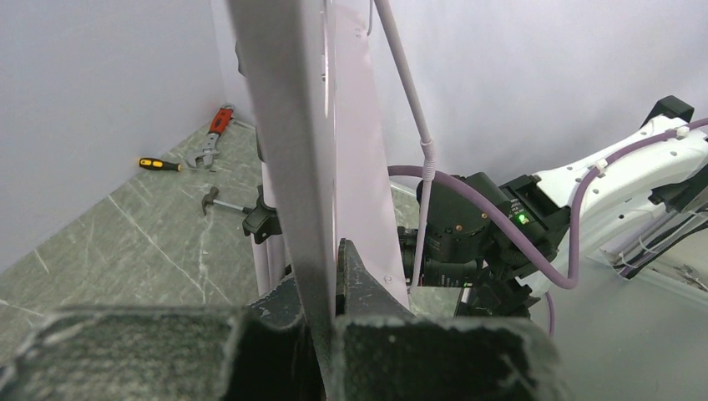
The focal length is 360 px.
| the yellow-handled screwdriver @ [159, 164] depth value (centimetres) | 76.8 |
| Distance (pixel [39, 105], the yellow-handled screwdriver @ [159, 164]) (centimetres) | 23.7 |
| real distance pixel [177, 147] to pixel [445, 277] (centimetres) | 74.0 |
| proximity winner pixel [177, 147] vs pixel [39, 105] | pixel [39, 105] |
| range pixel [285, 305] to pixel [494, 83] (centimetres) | 66.5 |
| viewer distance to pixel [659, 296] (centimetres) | 70.8 |
